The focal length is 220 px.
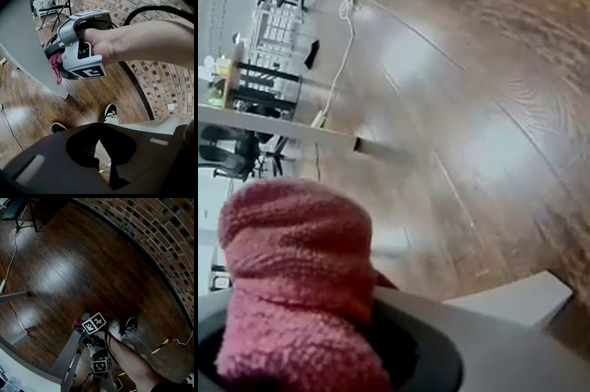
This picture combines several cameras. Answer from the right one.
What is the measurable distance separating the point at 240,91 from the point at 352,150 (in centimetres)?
205.9

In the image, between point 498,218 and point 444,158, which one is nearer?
point 498,218

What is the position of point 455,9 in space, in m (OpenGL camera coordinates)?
(0.185, 0.440, -0.470)

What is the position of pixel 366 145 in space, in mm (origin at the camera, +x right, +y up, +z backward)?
(-90, 178, -773)

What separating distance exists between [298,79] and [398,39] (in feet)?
6.398

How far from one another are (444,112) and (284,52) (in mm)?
3998

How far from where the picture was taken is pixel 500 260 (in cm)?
37.6

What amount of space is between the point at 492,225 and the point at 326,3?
2216 mm

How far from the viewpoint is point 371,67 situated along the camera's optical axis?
80.1 cm

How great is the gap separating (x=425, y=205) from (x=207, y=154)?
68.24 inches

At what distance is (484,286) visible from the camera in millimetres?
392

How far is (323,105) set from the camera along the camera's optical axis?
1243mm

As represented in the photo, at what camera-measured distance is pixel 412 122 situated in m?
0.590

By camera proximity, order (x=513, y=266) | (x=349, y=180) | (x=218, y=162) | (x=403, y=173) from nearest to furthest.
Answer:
1. (x=513, y=266)
2. (x=403, y=173)
3. (x=349, y=180)
4. (x=218, y=162)

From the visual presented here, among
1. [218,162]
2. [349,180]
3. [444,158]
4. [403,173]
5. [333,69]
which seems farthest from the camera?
[218,162]

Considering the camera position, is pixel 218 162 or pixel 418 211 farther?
pixel 218 162

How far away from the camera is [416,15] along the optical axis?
0.590m

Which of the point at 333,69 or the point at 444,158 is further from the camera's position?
the point at 333,69

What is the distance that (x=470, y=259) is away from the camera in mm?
420

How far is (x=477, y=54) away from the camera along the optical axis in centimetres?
43.4

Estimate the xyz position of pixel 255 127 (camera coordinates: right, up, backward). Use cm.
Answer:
(-43.2, 22.3, -59.8)

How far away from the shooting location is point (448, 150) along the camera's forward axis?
49.0 centimetres

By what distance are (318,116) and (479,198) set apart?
3.492ft
